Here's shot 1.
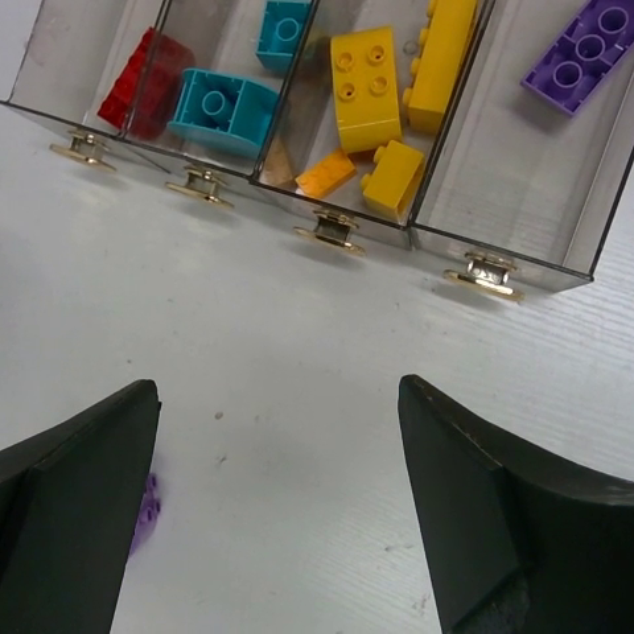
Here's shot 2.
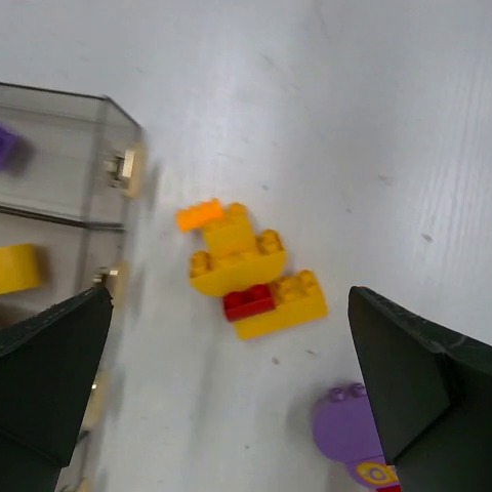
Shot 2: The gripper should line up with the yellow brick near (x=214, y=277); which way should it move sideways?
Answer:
left
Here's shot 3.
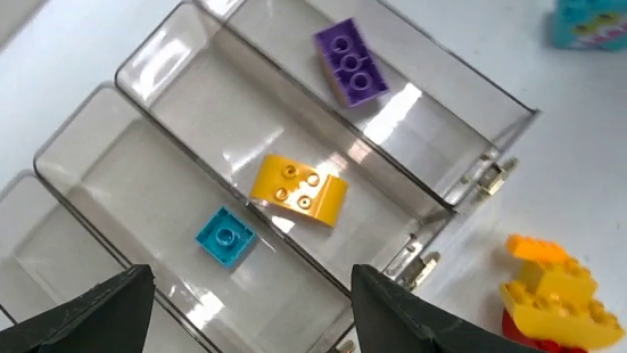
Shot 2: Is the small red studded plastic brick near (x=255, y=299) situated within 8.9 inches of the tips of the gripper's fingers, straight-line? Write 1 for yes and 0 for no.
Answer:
1
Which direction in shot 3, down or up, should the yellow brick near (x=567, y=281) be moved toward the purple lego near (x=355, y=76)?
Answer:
up
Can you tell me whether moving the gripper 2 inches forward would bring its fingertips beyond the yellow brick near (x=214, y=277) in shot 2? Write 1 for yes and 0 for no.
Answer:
0
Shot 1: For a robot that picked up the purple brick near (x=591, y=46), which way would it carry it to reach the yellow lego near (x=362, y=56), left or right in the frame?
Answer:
left
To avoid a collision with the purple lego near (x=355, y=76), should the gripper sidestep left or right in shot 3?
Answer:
left
